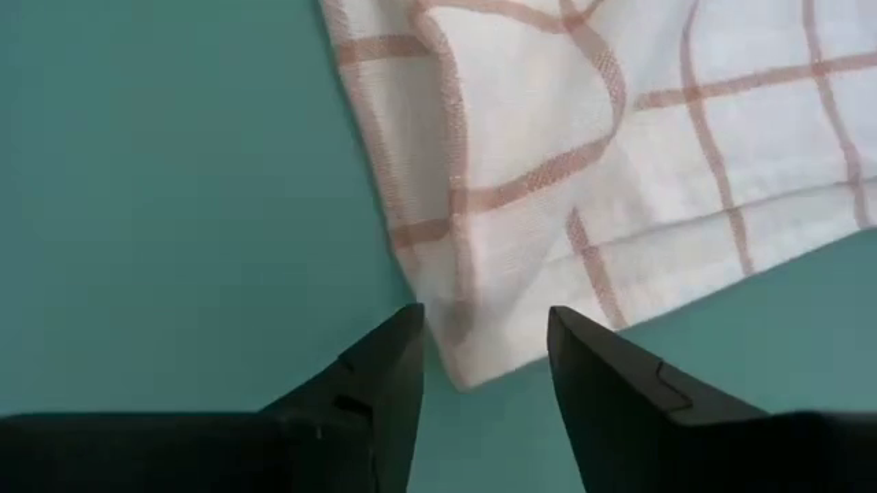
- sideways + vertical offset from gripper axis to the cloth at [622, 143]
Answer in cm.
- Right: 5.5 centimetres, up: 3.5 centimetres.
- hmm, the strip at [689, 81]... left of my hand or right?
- Right.
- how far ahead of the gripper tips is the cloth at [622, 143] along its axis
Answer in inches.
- 2.7 inches.
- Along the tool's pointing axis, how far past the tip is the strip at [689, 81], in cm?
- 8.4 centimetres.
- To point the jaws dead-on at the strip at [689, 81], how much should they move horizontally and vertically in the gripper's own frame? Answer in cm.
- Right: 8.4 centimetres, up: 5.6 centimetres.
